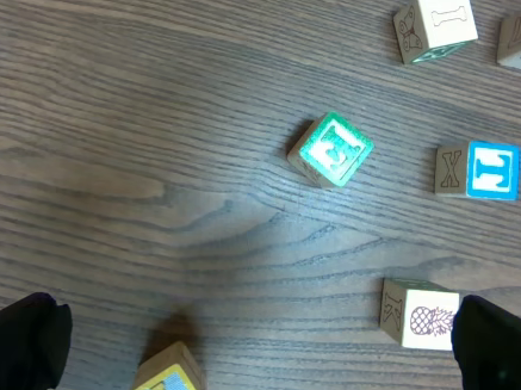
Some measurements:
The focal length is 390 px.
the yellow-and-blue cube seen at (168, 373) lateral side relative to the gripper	left
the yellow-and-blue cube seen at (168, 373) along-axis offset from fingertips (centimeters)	5.7
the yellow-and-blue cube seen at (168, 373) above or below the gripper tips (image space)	below
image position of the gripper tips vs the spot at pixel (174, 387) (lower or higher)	higher
